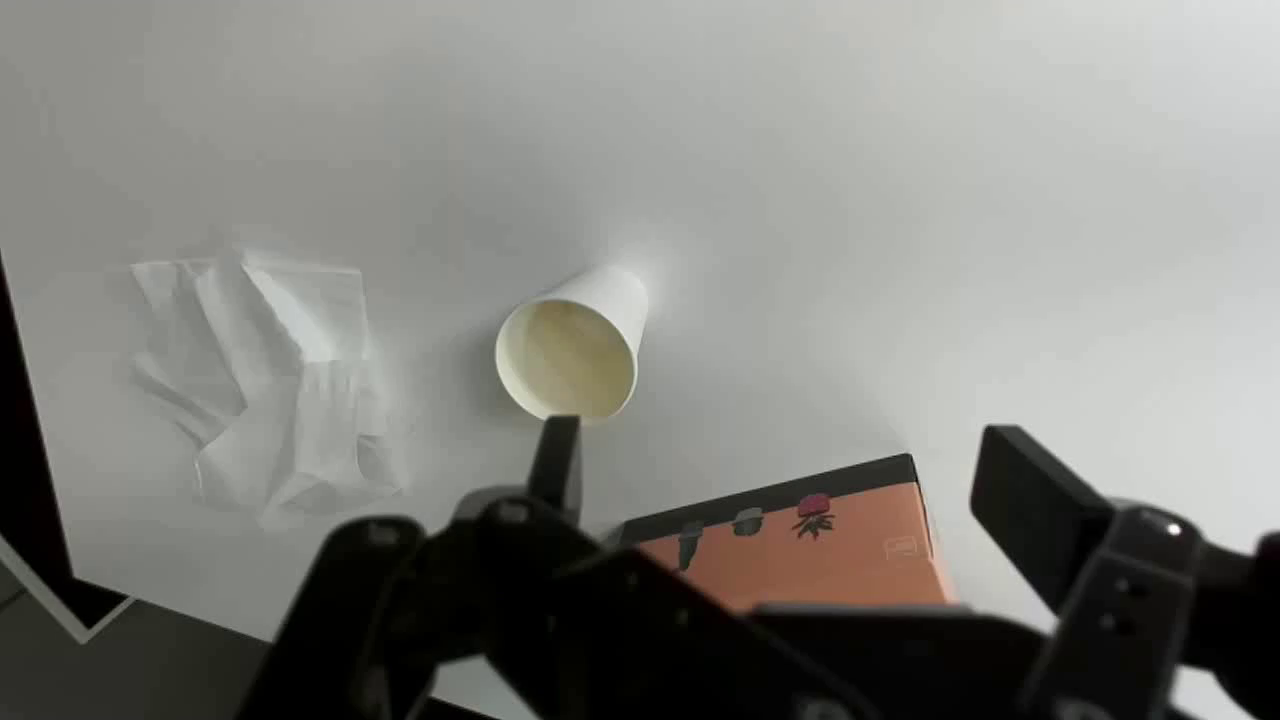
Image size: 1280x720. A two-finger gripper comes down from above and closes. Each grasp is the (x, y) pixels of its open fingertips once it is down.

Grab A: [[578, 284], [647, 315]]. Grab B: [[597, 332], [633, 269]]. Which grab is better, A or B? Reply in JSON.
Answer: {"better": "B", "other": "finger_hits_object"}

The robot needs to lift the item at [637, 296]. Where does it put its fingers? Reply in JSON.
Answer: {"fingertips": [[552, 266], [665, 342]]}

